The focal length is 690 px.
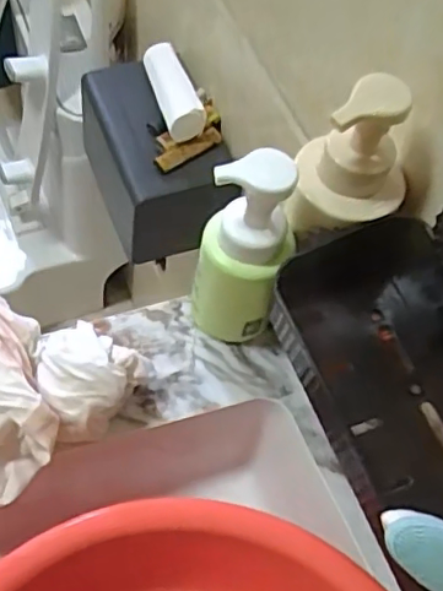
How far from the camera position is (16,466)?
0.468 m

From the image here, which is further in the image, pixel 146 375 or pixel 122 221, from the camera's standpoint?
pixel 122 221

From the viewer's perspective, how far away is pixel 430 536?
362 millimetres

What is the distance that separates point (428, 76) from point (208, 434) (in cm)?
31.4

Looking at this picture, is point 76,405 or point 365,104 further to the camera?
point 76,405

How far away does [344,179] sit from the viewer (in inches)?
18.16

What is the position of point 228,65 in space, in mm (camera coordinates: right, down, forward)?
(6, -241, 732)

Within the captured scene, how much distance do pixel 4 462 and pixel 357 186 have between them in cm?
30.3

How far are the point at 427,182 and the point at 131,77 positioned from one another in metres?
0.422

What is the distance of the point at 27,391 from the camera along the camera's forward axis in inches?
17.38

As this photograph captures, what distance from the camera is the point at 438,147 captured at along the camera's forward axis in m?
0.446

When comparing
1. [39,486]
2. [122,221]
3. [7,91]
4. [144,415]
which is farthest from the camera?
[7,91]

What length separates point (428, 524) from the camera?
366mm

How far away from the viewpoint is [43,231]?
1310 millimetres

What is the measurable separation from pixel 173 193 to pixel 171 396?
276 millimetres

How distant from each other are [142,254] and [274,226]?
13.47 inches

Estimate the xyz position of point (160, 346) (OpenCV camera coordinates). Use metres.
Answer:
(-0.049, 0.040, 0.536)

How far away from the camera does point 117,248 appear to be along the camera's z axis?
4.240ft

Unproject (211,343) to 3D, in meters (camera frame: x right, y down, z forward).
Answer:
(-0.009, 0.039, 0.543)

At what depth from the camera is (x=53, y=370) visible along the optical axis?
469mm

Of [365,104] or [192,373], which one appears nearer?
[365,104]

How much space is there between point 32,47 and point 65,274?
1.350 feet

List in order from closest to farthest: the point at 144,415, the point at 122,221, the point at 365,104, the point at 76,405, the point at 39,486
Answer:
the point at 365,104
the point at 76,405
the point at 144,415
the point at 39,486
the point at 122,221
